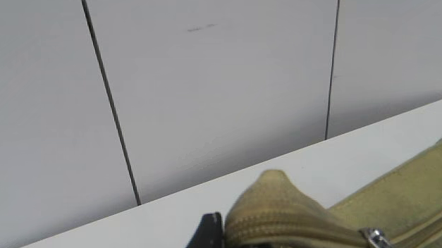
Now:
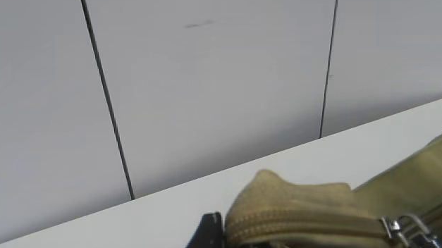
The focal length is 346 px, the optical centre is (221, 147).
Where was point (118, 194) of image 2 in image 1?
[123, 200]
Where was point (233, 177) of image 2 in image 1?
[239, 180]
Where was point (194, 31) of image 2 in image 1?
[196, 34]
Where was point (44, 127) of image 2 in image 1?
[48, 135]
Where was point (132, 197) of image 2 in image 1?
[138, 203]
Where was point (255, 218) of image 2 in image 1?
moved
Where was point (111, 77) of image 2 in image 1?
[114, 83]
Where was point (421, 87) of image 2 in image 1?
[428, 85]
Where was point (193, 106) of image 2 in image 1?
[197, 110]
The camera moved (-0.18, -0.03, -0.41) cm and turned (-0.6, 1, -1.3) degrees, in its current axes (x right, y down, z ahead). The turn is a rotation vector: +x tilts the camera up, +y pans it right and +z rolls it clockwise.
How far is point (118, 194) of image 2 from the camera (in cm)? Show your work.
In image 1: (123, 200)
Lens distortion: small
With the camera's turn undone = (123, 200) rotated by (0.6, -1, 1.3) degrees = (115, 194)
Disparity in x = 115 - 118 = -3 px, too small to triangulate
Estimated depth ~ 51.7 cm
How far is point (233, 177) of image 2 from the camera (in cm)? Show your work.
In image 1: (239, 180)
Lens distortion: small
With the camera's turn undone = (239, 180) rotated by (0.6, -1, 1.3) degrees = (232, 177)
Disparity in x = 232 - 233 = -1 px, too small to triangulate
Estimated depth ~ 53.3 cm
